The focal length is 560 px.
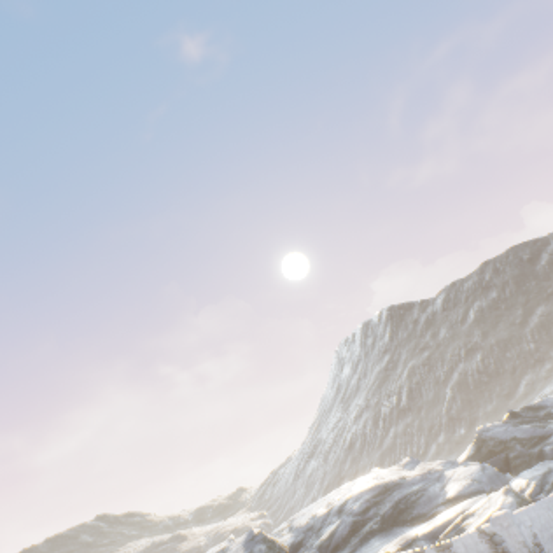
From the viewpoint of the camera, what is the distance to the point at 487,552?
1992 cm

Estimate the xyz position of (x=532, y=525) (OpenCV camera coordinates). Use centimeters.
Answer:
(935, 929, 2001)

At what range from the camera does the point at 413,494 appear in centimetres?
3470

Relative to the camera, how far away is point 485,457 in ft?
137

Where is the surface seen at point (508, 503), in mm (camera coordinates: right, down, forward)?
(10546, 10558, 25046)

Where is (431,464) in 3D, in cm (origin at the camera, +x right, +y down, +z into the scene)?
(1086, 1360, 3879)

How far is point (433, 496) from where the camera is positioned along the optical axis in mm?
33991

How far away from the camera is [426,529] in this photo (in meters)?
28.4

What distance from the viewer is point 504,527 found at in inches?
770

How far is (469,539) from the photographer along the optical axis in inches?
803

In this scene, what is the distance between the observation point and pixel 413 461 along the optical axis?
4041cm

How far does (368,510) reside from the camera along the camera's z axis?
3398 centimetres
